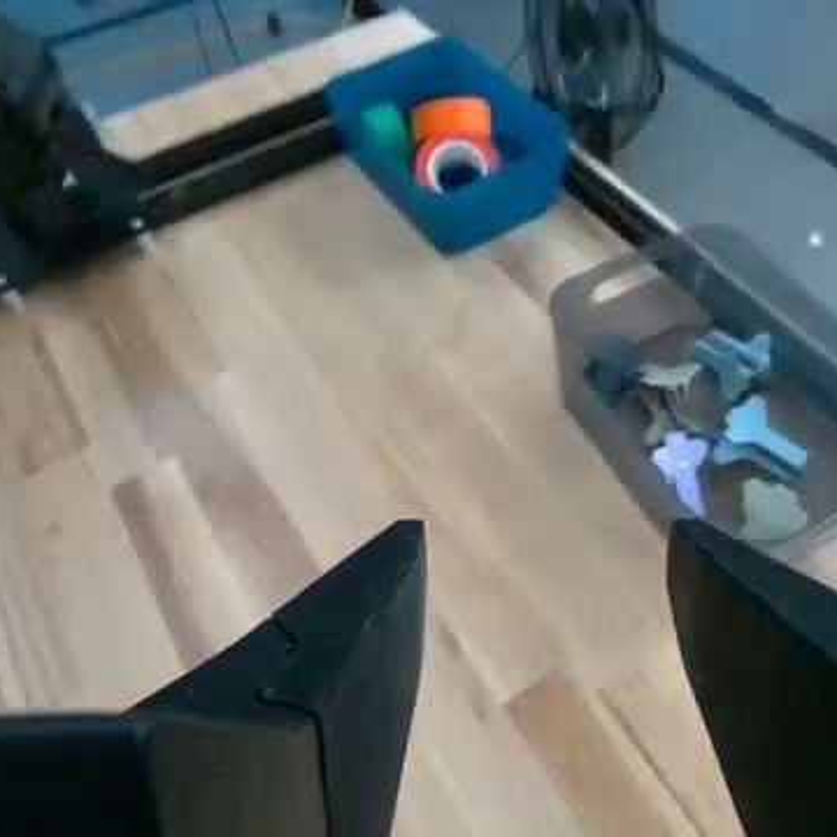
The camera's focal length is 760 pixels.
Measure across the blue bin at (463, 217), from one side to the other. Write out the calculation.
Real span ≈ 14.1 cm
Opposite edges: (387, 197), (507, 77)
Apparent span = √((507 − 387)² + (197 − 77)²) = 170 px
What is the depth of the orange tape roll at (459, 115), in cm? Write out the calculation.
Real span ≈ 6.0 cm
Opposite edges: (411, 122), (490, 114)
Apparent span = √((490 − 411)² + (122 − 114)²) = 79 px
Depth = focal length × real span ÷ apparent span = 760 × 6.0 ÷ 79 = 57.7 cm
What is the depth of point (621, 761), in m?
0.374
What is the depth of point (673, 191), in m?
1.934
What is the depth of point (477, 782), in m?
0.372
